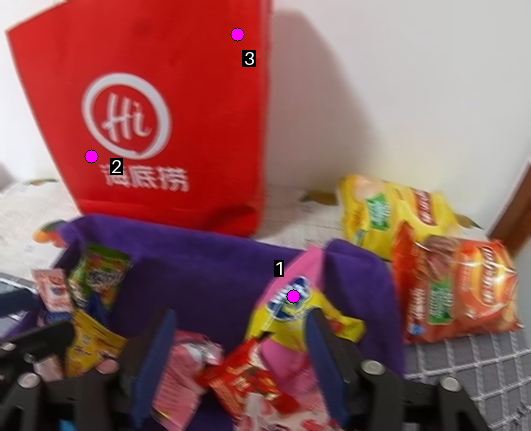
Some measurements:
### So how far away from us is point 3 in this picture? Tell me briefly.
Looks like 156 mm.

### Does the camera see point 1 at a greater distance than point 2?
No.

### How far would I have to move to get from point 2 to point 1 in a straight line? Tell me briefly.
I'd say 228 mm.

